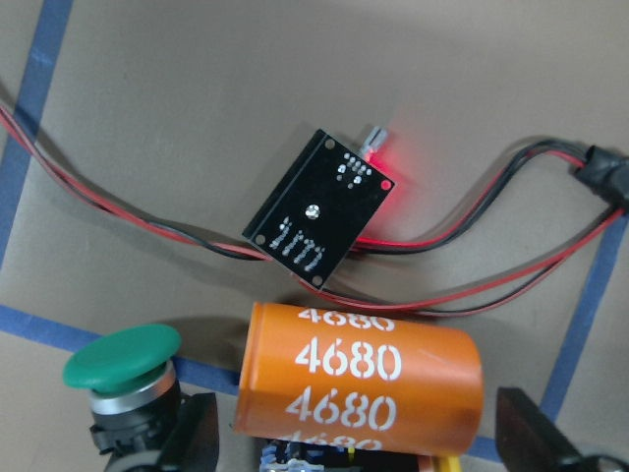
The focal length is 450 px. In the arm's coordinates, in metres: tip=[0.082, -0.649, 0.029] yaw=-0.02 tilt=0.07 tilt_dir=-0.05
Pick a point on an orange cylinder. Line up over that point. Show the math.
Orange cylinder: pixel (330, 378)
Spot straight below the gripper: (352, 400)
Gap right in the picture ≈ -0.008 m
Gap up in the picture ≈ 0.015 m
Picture right, in the arm's axes = (cos(yaw), sin(yaw)) = (cos(-0.02), sin(-0.02)) = (1.000, -0.020)
Picture up, in the arm's axes = (-sin(yaw), cos(yaw)) = (0.020, 1.000)
Move = gap right * picture right + gap up * picture up = -0.008 * (1.000, -0.020) + 0.015 * (0.020, 1.000) = (-0.008, 0.015) m
New position = tip + move = (0.082, -0.649) + (-0.008, 0.015) = (0.074, -0.634) m
Length of the move = sqrt((-0.008)^2 + 0.015^2) = 0.017 m
Already lined up (within 0.02 m)? 0.017 < 0.02, so yes
